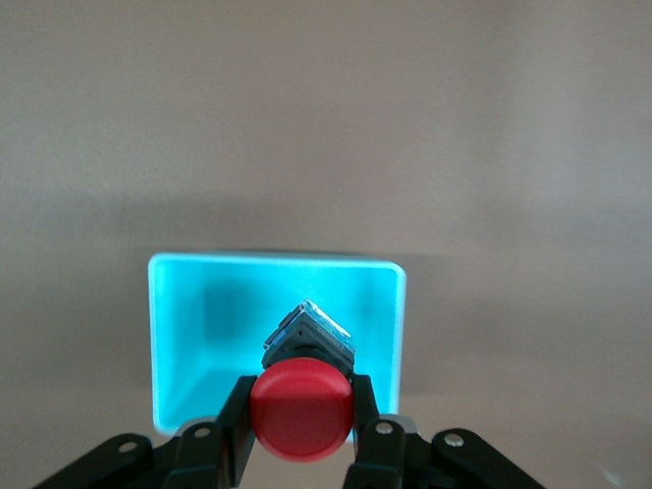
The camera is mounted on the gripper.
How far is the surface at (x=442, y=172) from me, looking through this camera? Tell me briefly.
Somewhere near 0.282 m.
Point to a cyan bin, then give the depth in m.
(x=174, y=337), 0.255 m
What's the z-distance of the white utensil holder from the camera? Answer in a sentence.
I can't tell, because I don't see any white utensil holder.
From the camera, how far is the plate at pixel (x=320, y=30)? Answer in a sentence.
I can't spot any plate.
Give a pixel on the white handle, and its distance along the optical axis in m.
There isn't a white handle in this view.
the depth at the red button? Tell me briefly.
Estimated at 0.139 m.
